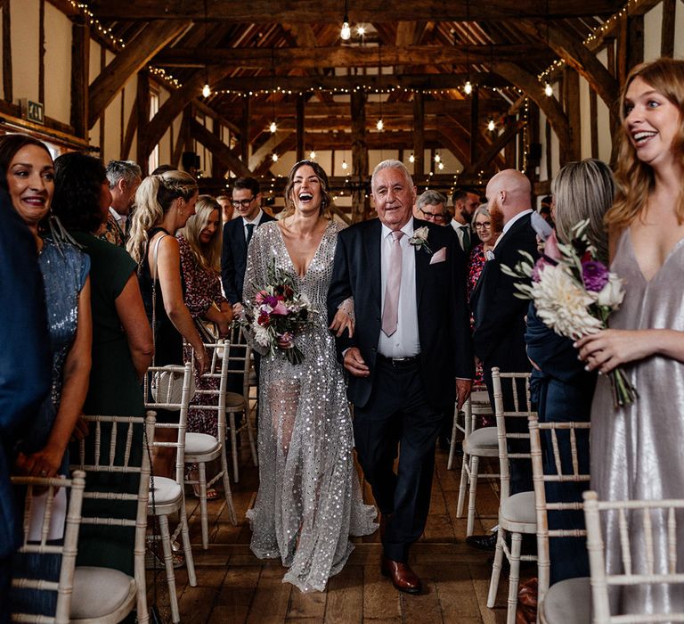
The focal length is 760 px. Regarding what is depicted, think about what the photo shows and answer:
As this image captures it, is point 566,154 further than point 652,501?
Yes

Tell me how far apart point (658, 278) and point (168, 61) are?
1326 cm

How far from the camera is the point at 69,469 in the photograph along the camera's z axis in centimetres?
241

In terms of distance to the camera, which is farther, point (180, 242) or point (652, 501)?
point (180, 242)

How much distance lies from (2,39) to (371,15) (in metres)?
4.93

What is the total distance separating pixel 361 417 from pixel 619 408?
1737 millimetres

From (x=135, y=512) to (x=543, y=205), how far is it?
6.36m

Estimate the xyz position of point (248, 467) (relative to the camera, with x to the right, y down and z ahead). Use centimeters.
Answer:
(-69, 115, 561)

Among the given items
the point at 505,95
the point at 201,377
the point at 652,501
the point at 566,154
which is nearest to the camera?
the point at 652,501

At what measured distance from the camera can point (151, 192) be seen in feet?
13.4

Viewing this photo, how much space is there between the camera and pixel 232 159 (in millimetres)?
15664

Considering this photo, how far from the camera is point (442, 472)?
5473mm

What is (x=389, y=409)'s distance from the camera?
11.5 ft

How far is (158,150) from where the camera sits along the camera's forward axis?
15.0 metres

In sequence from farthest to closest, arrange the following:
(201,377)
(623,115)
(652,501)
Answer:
(201,377)
(623,115)
(652,501)

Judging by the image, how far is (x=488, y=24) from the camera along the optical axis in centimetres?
1413

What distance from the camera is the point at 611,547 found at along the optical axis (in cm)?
196

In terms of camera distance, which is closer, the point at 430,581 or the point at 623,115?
the point at 623,115

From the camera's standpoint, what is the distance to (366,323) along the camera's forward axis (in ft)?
11.5

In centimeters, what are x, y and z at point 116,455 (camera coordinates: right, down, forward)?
(-79, 50, 265)

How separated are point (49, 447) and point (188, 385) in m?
1.23

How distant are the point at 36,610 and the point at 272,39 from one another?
17484 millimetres

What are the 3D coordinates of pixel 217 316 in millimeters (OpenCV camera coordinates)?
(-807, 32, 4934)
